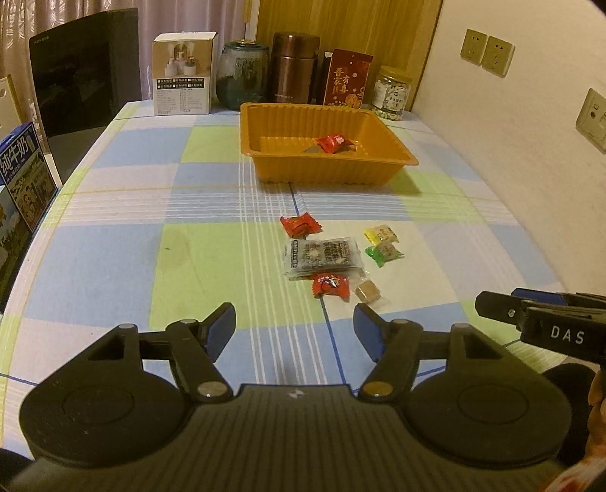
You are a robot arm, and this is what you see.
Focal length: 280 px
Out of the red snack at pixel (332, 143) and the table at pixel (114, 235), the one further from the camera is the red snack.
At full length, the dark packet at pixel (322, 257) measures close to eight centimetres.
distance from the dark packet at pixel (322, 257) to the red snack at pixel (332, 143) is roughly twenty-eight centimetres
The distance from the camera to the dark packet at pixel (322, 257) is thirty centimetres.
